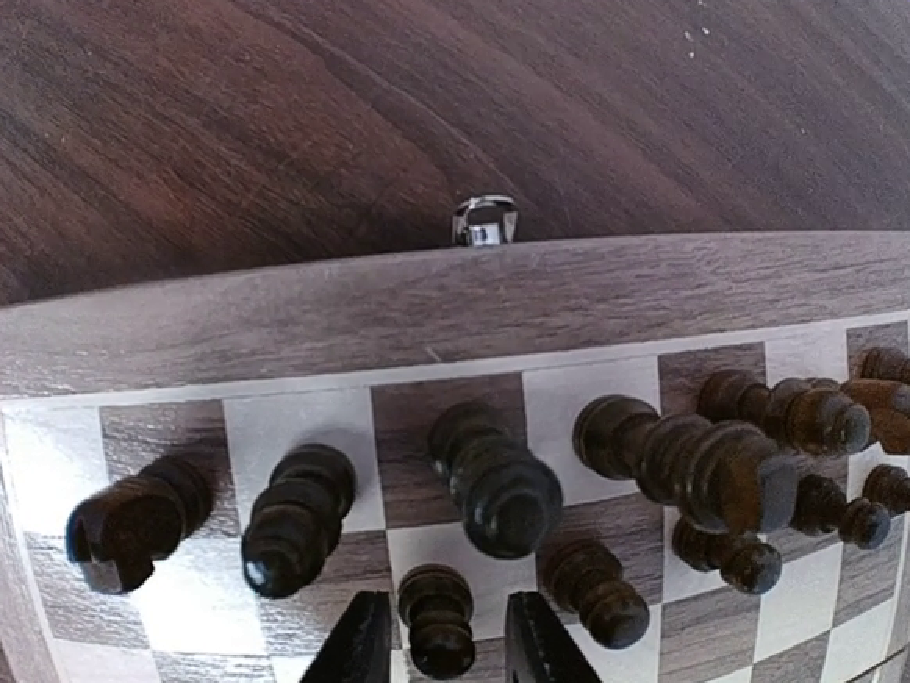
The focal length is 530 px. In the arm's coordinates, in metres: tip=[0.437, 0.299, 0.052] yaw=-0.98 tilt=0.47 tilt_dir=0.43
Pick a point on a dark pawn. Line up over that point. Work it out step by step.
Dark pawn: at (437, 600)
Going straight down, the gripper lands at: (448, 618)
Gap right in the picture ≈ -0.001 m
Gap up in the picture ≈ 0.002 m
Picture right, in the arm's axes = (cos(yaw), sin(yaw)) = (cos(-0.98), sin(-0.98)) = (0.557, -0.830)
Picture up, in the arm's axes = (-sin(yaw), cos(yaw)) = (0.830, 0.557)
Move = gap right * picture right + gap up * picture up = -0.001 * (0.557, -0.830) + 0.002 * (0.830, 0.557) = (0.001, 0.002) m
Goal = tip + move = (0.437, 0.299) + (0.001, 0.002) = (0.438, 0.301) m
Length of the move = sqrt(0.001^2 + 0.002^2) = 0.002 m
Lined up to begin with (within 0.02 m)? 0.002 < 0.02, so yes
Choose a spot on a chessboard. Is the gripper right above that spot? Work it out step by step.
Chessboard: at (229, 369)
Going straight down, the gripper lands at: (448, 618)
Gap right in the picture ≈ -0.042 m
Gap up in the picture ≈ 0.049 m
Picture right, in the arm's axes = (cos(yaw), sin(yaw)) = (cos(-0.98), sin(-0.98)) = (0.557, -0.830)
Picture up, in the arm's axes = (-sin(yaw), cos(yaw)) = (0.830, 0.557)
Move = gap right * picture right + gap up * picture up = -0.042 * (0.557, -0.830) + 0.049 * (0.830, 0.557) = (0.017, 0.062) m
Goal = tip + move = (0.437, 0.299) + (0.017, 0.062) = (0.454, 0.361) m
Length of the move = sqrt(0.017^2 + 0.062^2) = 0.064 m
Lined up (within 0.02 m)? 0.064 >= 0.02, so no
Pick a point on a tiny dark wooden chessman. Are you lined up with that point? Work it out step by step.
Tiny dark wooden chessman: at (505, 494)
Going straight down, the gripper lands at: (448, 618)
Gap right in the picture ≈ 0.005 m
Gap up in the picture ≈ 0.034 m
Picture right, in the arm's axes = (cos(yaw), sin(yaw)) = (cos(-0.98), sin(-0.98)) = (0.557, -0.830)
Picture up, in the arm's axes = (-sin(yaw), cos(yaw)) = (0.830, 0.557)
Move = gap right * picture right + gap up * picture up = 0.005 * (0.557, -0.830) + 0.034 * (0.830, 0.557) = (0.031, 0.015) m
Goal = tip + move = (0.437, 0.299) + (0.031, 0.015) = (0.468, 0.314) m
Length of the move = sqrt(0.031^2 + 0.015^2) = 0.034 m
Lined up (within 0.02 m)? 0.034 >= 0.02, so no
